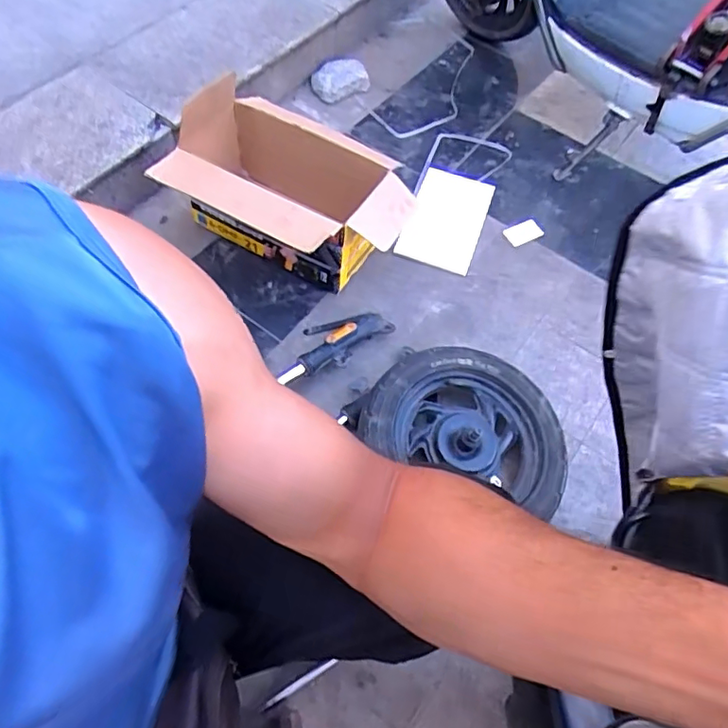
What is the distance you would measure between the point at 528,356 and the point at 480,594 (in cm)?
91.3

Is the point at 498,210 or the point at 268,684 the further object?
the point at 498,210

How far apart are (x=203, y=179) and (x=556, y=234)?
0.89 m

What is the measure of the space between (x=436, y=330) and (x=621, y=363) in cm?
70.6

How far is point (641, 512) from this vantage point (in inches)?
14.92

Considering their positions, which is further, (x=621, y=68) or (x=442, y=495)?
(x=621, y=68)

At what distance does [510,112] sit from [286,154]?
731mm

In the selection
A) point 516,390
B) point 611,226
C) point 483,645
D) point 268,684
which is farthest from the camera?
point 611,226

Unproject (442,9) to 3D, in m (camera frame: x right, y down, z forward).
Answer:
(0.240, -1.074, 1.697)

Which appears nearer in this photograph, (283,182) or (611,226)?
(283,182)

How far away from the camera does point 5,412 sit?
8.32 inches

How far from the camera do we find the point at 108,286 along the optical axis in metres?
0.23

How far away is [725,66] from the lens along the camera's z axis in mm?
1235

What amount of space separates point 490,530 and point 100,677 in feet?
0.70

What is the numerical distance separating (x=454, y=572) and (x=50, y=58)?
1471 millimetres

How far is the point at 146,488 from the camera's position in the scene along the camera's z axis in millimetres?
265

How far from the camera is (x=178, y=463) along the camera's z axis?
0.915ft

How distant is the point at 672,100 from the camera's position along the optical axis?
1309mm

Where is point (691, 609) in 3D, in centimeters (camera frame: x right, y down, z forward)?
(15.0, 11.2, 25.5)

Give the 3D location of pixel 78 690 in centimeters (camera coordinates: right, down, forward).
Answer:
(-12.4, 14.2, 24.2)

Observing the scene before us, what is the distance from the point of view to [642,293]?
405 mm

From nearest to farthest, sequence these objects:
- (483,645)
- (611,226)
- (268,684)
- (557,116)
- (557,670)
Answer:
(557,670) → (483,645) → (268,684) → (611,226) → (557,116)

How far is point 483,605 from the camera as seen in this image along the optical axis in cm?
31.7
